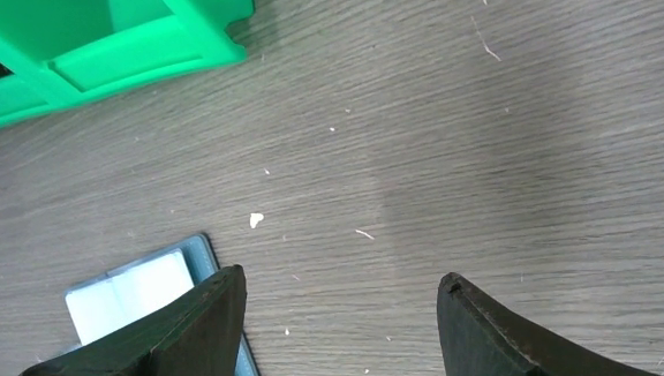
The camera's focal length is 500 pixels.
The card holder located at [137, 292] and the point at [193, 55]: which is further from the camera? -> Of the pair the card holder located at [137, 292] and the point at [193, 55], the one farther out is the card holder located at [137, 292].
The point at [338, 163] and the point at [585, 278]: which is further from the camera? -> Of the pair the point at [338, 163] and the point at [585, 278], the one farther out is the point at [338, 163].
The point at [623, 158] and the point at [229, 226]: which is further from the camera? -> Of the pair the point at [623, 158] and the point at [229, 226], the one farther out is the point at [229, 226].
The point at [100, 264] and the point at [527, 88]: which is further from the camera? -> Of the pair the point at [100, 264] and the point at [527, 88], the one farther out is the point at [100, 264].
What is the distance between the point at [527, 88] and the card holder located at [137, 292], measured point to point? -> The Euclidean distance from the point at [527, 88] to the card holder located at [137, 292] measures 25.3 cm.
Please estimate how far the point at [338, 163] lies from the point at [623, 158]. -> From the point at [338, 163] to the point at [623, 158] it is 11.7 cm.
How far is the point at [585, 278] from the point at [229, 226]? -> Straight-line distance, the point at [585, 278] to the point at [229, 226]: 17.8 cm.
Please give distance of the point at [100, 264] from the point at [193, 55]. -> The estimated distance from the point at [193, 55] to the point at [100, 264] is 18.9 cm.
